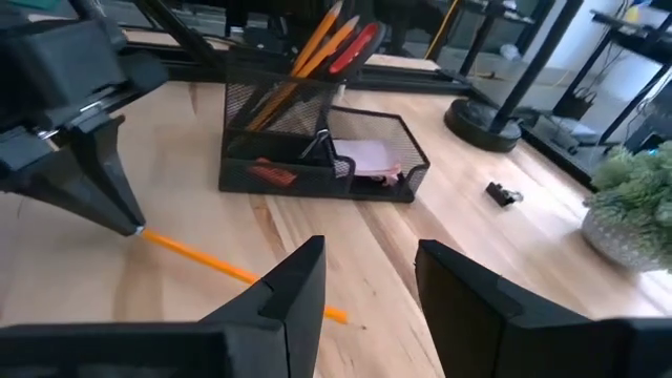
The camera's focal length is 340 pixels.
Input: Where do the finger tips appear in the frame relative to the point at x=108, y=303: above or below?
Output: above
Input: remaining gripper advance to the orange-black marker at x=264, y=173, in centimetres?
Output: 20.4
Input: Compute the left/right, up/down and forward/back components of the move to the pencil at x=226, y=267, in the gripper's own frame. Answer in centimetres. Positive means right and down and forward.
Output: -9.7, 8.7, 12.0
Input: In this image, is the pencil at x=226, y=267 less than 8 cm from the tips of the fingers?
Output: no
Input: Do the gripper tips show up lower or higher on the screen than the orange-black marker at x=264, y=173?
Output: lower
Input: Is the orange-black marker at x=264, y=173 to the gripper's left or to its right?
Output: left
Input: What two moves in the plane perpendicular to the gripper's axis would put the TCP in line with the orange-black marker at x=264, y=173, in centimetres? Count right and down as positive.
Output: -8.4, 4.1
